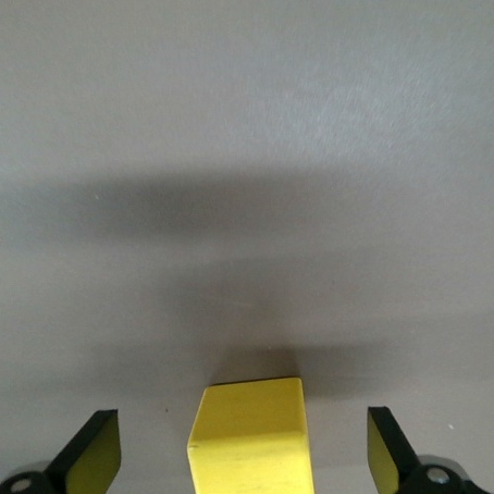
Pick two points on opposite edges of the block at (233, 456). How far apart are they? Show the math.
Actual size: about 5.1 cm
Endpoints: (189, 461), (309, 448)
Apparent size = sqrt((309 - 189)^2 + (461 - 448)^2) = 121 px
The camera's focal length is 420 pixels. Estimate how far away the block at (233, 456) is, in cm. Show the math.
Depth = focal length * actual size / apparent size = 420 * 5.1 / 121 = 17.7 cm
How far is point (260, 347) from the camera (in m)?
0.213
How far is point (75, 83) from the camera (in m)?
0.184
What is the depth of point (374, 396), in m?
0.218
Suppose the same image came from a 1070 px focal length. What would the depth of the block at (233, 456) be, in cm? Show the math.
Depth = focal length * actual size / apparent size = 1070 * 5.1 / 121 = 45.1 cm
